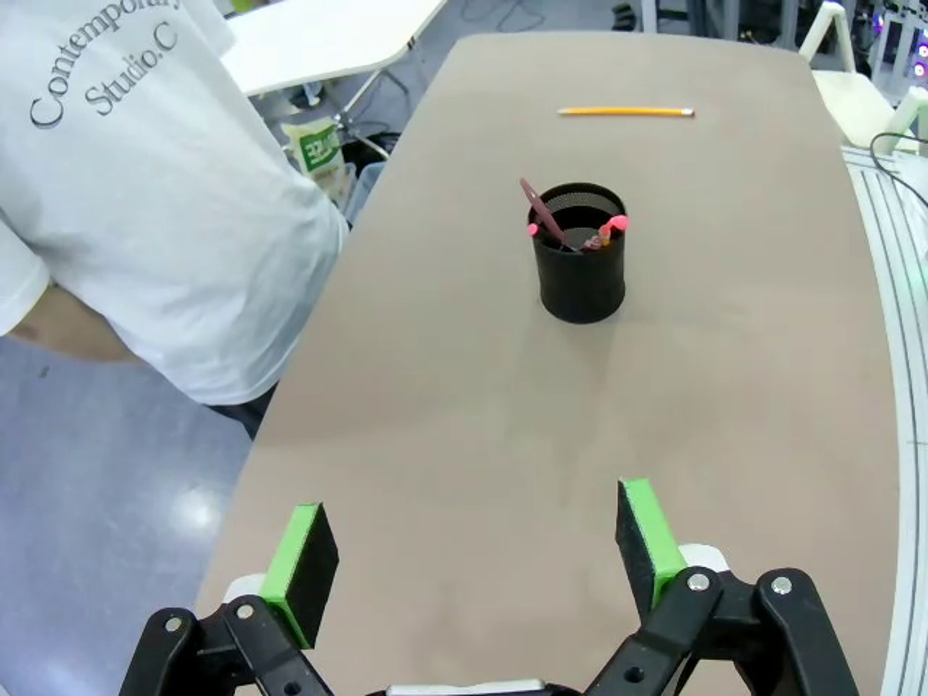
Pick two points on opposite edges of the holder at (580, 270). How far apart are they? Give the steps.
Actual size ≈ 12.6 cm
Edge pixels: (578, 183), (578, 322)
Size in pixels = 322 - 183 = 139 px
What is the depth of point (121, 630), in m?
1.39
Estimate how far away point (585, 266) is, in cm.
41.0
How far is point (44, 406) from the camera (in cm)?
203.4
